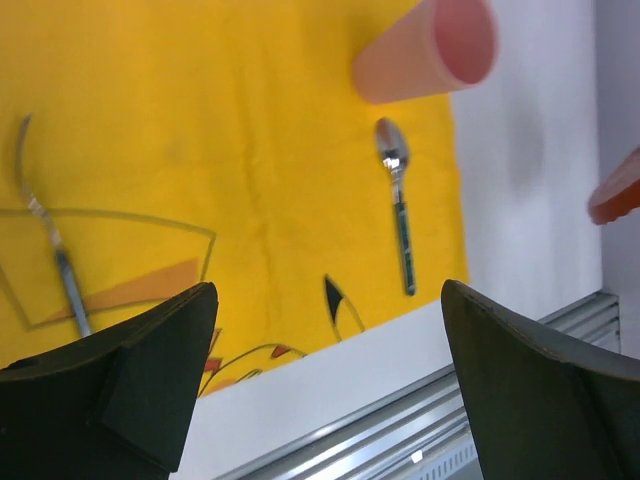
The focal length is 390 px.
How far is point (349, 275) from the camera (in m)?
0.438
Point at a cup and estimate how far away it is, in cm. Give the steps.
Position in the image: (458, 49)
Endpoints: (355, 60), (496, 36)
Apparent size = √((496 − 355)² + (60 − 36)²) = 143 px
Actual size ≈ 13.6 cm
Distance from the camera = focal length × actual size ÷ apparent size = 390 × 13.6 ÷ 143 = 37.1 cm
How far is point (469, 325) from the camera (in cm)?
12.0
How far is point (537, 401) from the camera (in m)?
0.080
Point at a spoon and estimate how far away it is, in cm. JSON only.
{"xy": [392, 145], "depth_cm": 45.1}
